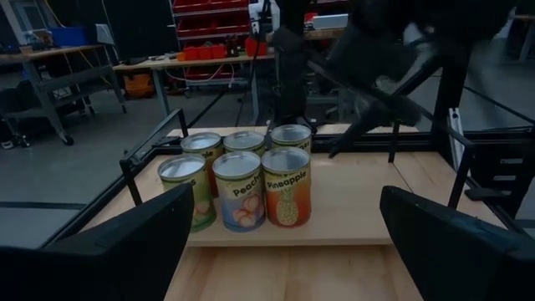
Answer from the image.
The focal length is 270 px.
If this photo were flipped top-to-bottom, on which side of centre would the table can at pixel (182,170) be: right or left?
left
An instruction says 'move ___ from the corn can at pixel (290,135) to reach the table can at pixel (182,170)' in the camera's view. Which word would make it wrong, left or right?
right
